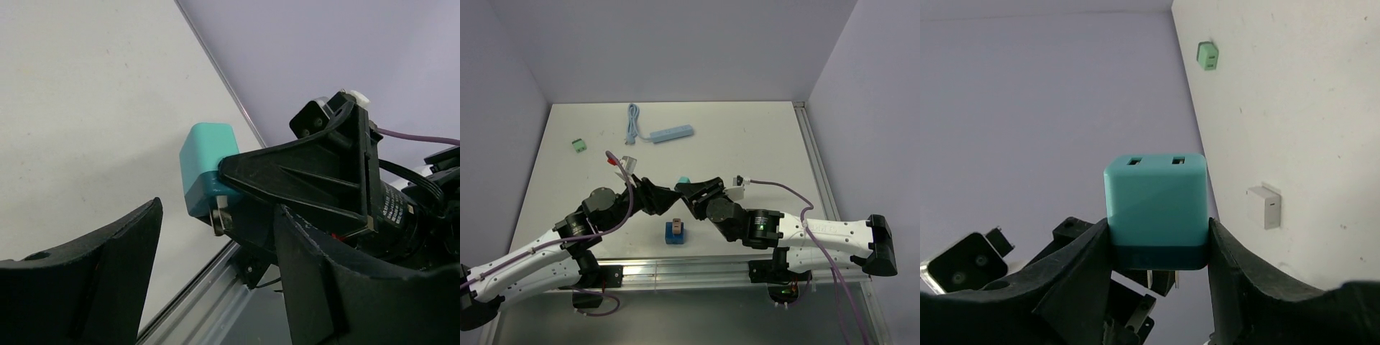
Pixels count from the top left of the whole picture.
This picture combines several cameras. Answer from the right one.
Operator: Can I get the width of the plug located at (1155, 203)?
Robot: 39 mm
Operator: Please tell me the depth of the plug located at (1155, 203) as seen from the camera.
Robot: 124 mm
